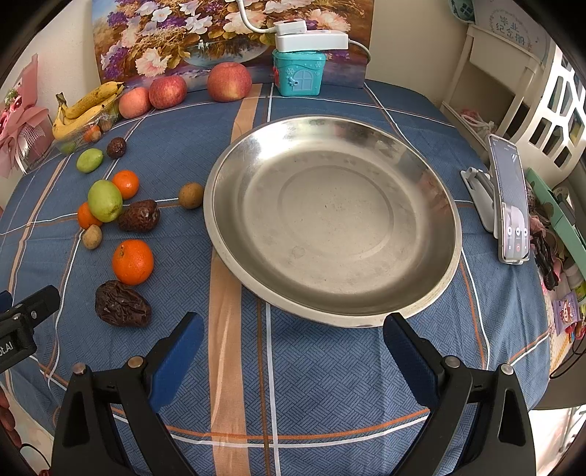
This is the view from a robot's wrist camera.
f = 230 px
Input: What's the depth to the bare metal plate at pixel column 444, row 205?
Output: It's 18.0 cm away.
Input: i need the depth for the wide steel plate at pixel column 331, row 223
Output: Maybe 19.6 cm.
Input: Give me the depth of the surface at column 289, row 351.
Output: 14.5 cm.
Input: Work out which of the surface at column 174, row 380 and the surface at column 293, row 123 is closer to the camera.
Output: It looks like the surface at column 174, row 380 is nearer.
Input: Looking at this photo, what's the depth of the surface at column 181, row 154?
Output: Roughly 23.5 cm.
